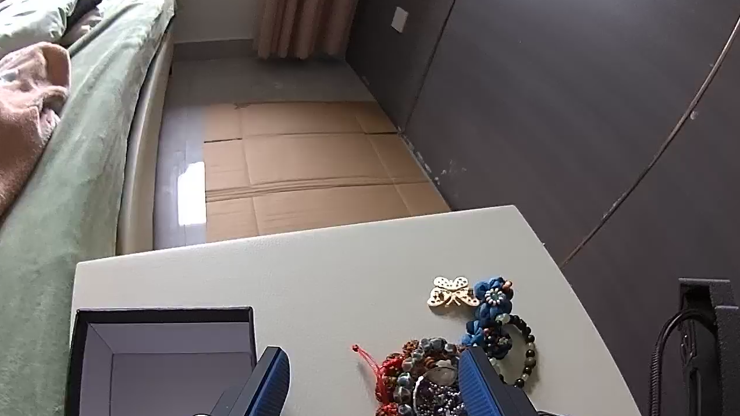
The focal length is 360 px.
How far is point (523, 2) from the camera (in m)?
0.625
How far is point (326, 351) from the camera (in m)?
0.234
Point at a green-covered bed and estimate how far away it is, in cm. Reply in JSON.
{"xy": [78, 135], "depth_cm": 29.8}
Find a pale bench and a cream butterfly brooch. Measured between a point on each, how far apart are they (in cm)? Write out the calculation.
Pale bench: pixel (311, 275), depth ≈ 26.6 cm
Cream butterfly brooch: pixel (449, 291), depth ≈ 28.4 cm
Difference across the image ≈ 10.9 cm
Depth difference = 28.4 − 26.6 = 1.8 cm
Total distance = √(difference across the image² + depth difference²) = √(10.9² + 1.8²) = 11.0 cm
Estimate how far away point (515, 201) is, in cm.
80.6
